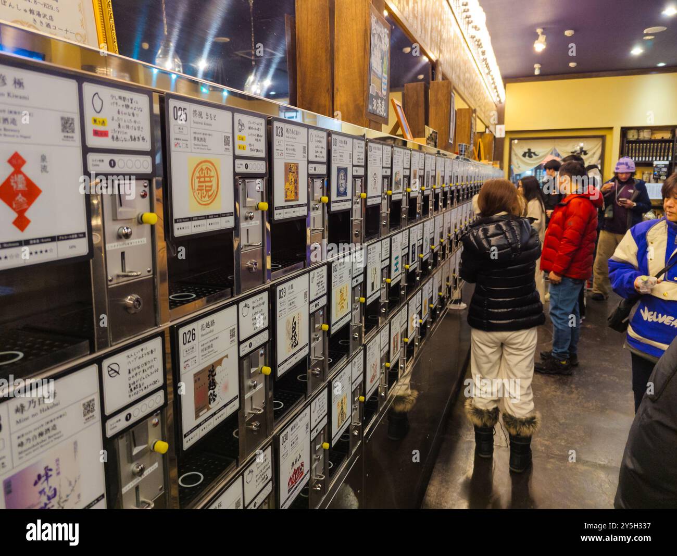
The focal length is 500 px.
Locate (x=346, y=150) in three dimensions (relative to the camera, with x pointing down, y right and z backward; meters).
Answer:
(-0.41, 0.03, -1.61)

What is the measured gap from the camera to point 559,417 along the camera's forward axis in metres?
3.76

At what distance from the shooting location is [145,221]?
0.75m

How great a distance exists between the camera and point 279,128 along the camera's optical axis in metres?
1.15

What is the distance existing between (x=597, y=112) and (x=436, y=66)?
8.42 meters

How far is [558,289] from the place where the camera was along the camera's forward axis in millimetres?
4219

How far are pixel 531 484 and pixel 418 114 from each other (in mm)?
2669

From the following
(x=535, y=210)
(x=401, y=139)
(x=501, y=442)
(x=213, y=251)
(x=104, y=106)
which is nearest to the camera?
(x=104, y=106)

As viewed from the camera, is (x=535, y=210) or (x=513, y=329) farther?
(x=535, y=210)

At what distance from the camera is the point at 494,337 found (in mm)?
2916

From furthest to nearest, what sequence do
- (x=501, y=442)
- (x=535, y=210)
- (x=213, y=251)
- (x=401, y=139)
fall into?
(x=535, y=210) → (x=501, y=442) → (x=401, y=139) → (x=213, y=251)

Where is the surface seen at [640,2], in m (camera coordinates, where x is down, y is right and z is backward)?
(-3.56, 3.91, -6.52)

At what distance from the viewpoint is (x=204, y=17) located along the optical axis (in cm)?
294

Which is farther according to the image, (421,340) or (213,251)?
(421,340)

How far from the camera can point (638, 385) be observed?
2.39m

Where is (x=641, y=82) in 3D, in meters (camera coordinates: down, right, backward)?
(-4.05, 6.27, -10.45)

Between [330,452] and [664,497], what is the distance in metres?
0.96

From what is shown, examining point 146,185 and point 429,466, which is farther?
point 429,466

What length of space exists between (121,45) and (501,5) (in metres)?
5.86

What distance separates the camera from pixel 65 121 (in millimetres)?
621

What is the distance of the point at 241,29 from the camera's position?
335 centimetres

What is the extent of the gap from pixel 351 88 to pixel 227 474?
5.01 feet

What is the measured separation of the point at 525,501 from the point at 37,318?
2.85 meters
